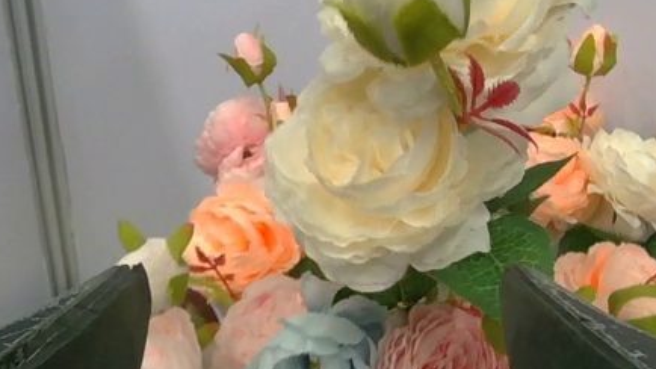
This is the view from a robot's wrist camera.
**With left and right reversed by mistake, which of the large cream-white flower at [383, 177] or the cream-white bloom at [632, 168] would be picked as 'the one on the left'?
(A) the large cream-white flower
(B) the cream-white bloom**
(B) the cream-white bloom

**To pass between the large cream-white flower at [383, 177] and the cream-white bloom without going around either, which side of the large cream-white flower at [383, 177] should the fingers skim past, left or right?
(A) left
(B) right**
(B) right

